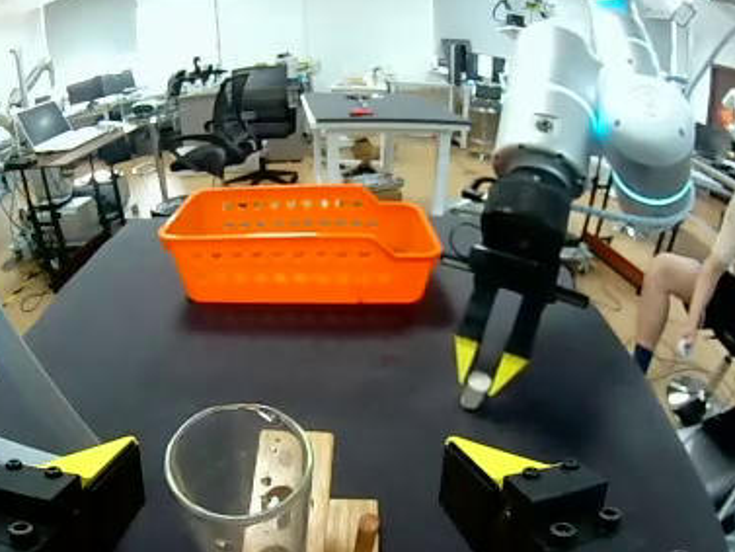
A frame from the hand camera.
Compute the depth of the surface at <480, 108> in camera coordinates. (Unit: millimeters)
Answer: Around 4164 millimeters.
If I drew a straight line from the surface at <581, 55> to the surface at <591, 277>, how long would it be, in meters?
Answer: About 2.10 meters.
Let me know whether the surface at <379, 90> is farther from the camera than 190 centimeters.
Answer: Yes.
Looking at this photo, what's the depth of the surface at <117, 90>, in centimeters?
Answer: I'd say 435 centimeters.
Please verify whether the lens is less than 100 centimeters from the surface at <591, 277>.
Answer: No.
